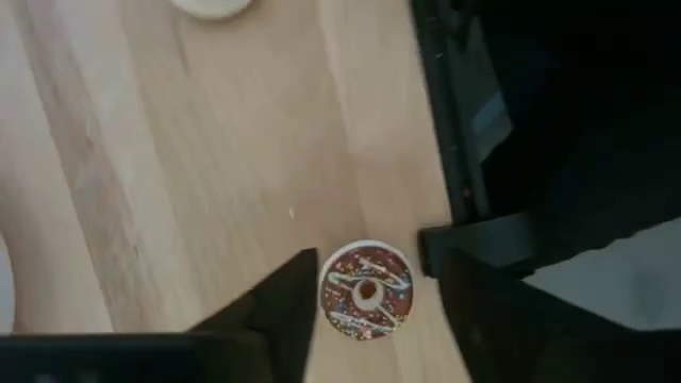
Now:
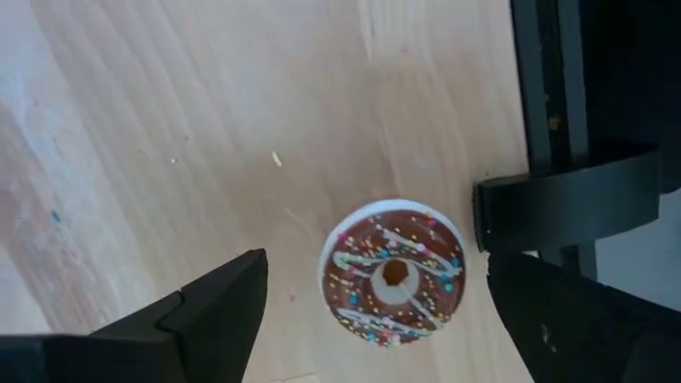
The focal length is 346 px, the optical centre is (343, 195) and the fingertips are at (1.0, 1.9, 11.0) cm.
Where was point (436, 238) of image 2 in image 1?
[393, 264]
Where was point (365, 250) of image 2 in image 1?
[348, 271]
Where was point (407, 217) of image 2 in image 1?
[374, 250]
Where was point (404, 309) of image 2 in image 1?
[374, 312]
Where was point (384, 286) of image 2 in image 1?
[360, 298]
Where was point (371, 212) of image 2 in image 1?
[352, 247]
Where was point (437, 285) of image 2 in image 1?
[395, 295]
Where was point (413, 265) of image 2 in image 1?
[379, 283]
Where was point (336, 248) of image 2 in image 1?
[330, 270]
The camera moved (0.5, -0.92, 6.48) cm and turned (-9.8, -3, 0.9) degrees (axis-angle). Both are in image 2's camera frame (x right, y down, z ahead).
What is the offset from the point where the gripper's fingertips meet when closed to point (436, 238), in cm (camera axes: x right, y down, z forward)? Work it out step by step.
In image 1: (393, 264)
Lens distortion: small
With the camera's turn undone = (393, 264) rotated by (9.8, 3, -0.9) degrees = (411, 203)
Parallax in y = 203 - 238 = -35 px
Pixels from centre = 203 - 195 = 8 px
Depth = (focal length * move down - pixels from centre * move ahead) / parallax = (346 * (-0.92) - 8 * 6.48) / (-35) = (-318.32 - 51.84) / (-35) = -370.16 / (-35) = 10.6 cm
Right of the camera = (x - centre x) * depth / focal length = (436 - 343) * 10.6 / 346 = 2.8 cm
Down from the camera = (y - centre y) * depth / focal length = (238 - 195) * 10.6 / 346 = 1.3 cm
From the fingertips = (right, down, depth) - fingertips = (2.8, 1.3, 10.6) - (1.0, 1.9, 11.0) = (1.8, -0.6, -0.4) cm
Between the fingers? yes
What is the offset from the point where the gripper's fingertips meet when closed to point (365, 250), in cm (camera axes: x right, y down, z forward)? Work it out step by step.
In image 1: (348, 271)
Lens distortion: small
With the camera's turn undone = (348, 271) rotated by (9.8, 3, -0.9) degrees = (367, 211)
Parallax in y = 211 - 250 = -39 px
Pixels from centre = 211 - 195 = 16 px
Depth = (focal length * move down - pixels from centre * move ahead) / parallax = (346 * (-0.92) - 16 * 6.48) / (-39) = (-318.32 - 103.68) / (-39) = -422 / (-39) = 10.8 cm
Right of the camera = (x - centre x) * depth / focal length = (365 - 343) * 10.8 / 346 = 0.7 cm
Down from the camera = (y - centre y) * depth / focal length = (250 - 195) * 10.8 / 346 = 1.7 cm
From the fingertips = (right, down, depth) - fingertips = (0.7, 1.7, 10.8) - (1.0, 1.9, 11.0) = (-0.3, -0.2, -0.2) cm
Between the fingers? yes
